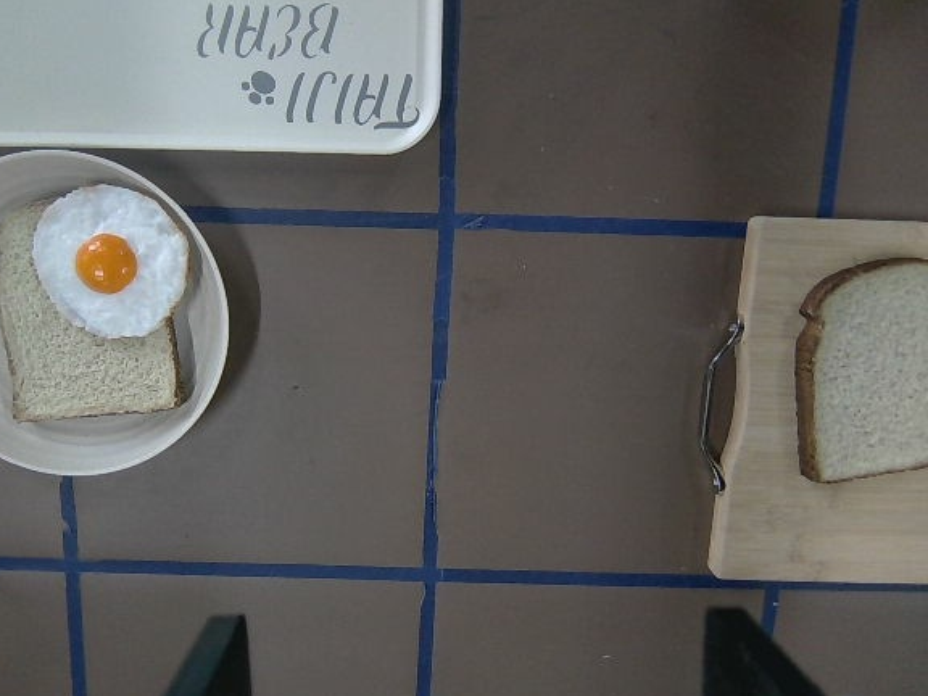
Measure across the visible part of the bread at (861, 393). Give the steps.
Actual size ≈ 13.3 cm
Edges: (861, 265), (861, 476)
Size in the image = 476 − 265 = 211 px
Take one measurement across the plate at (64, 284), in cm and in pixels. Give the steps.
Actual size ≈ 19.8 cm
Edges: (64, 152), (64, 474)
Size in the image = 474 − 152 = 322 px
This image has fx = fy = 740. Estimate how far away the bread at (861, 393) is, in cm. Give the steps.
Distance from the camera = focal length × actual size / size in the image = 740 × 13.3 / 211 = 46.6 cm
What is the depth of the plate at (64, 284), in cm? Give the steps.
Distance from the camera = focal length × actual size / size in the image = 740 × 19.8 / 322 = 45.5 cm
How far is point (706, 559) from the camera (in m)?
0.511
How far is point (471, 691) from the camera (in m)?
0.529
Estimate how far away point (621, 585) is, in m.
0.514
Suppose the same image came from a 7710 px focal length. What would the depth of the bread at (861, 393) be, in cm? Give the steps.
Distance from the camera = focal length × actual size / size in the image = 7710 × 13.3 / 211 = 486.0 cm
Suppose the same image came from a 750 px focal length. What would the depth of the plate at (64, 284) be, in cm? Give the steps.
Distance from the camera = focal length × actual size / size in the image = 750 × 19.8 / 322 = 46.1 cm
